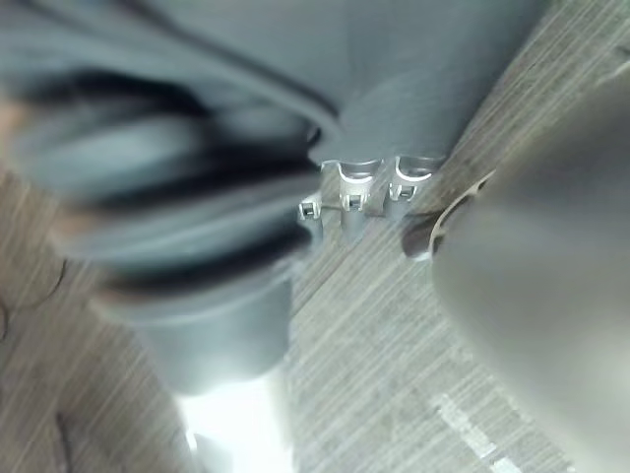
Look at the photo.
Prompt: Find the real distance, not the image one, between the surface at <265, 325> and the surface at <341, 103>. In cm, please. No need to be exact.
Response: about 5 centimetres

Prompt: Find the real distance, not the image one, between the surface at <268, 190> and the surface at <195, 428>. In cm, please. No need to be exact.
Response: about 7 centimetres

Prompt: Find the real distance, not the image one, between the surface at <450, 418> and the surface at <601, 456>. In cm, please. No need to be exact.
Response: about 58 centimetres

